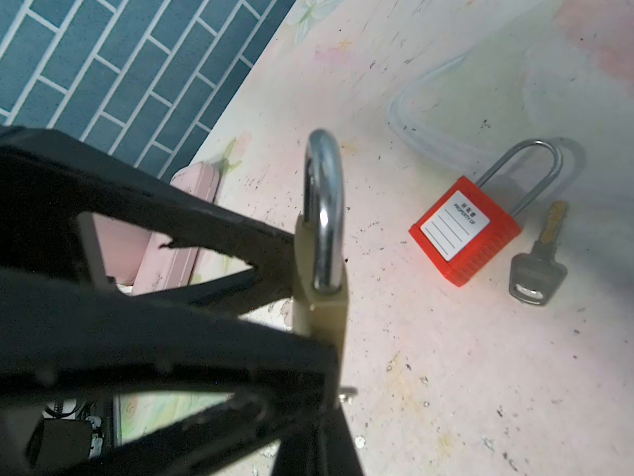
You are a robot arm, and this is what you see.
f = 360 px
Where, right or left, would the red lock be in a left-right mirrored copy of the picture?
Left

To tow the key at 537,272 over to the brass padlock, which way should the robot drag it, right or left?
Left

Which side edge of the image does the key at 537,272 manage to be nearer to than the brass padlock, left or right?
Right

Suppose the key at 537,272 and the brass padlock were shifted, keeping their distances from the camera, so it looked straight through both. Which would be at the back, the brass padlock or the key at 537,272?
The key

